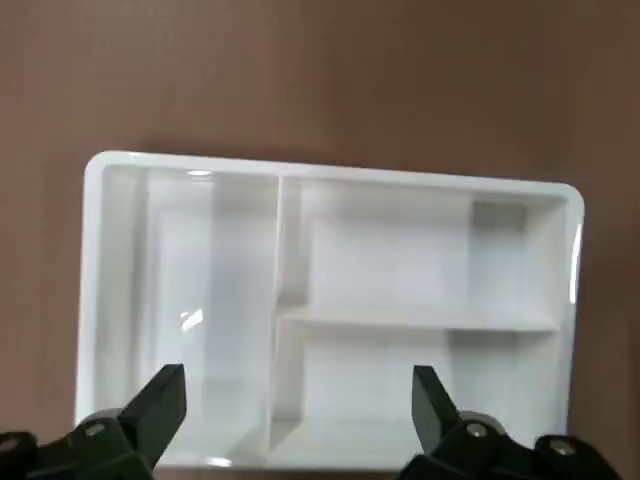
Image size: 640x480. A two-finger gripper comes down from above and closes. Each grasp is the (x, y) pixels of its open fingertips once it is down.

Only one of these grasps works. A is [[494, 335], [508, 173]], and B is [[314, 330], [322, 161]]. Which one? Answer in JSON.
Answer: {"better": "B", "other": "off_balance"}

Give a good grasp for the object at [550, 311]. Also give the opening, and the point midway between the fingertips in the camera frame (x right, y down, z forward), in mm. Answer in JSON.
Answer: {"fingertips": [[324, 330], [333, 161]], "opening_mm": 90, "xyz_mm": [4, 1, 206]}

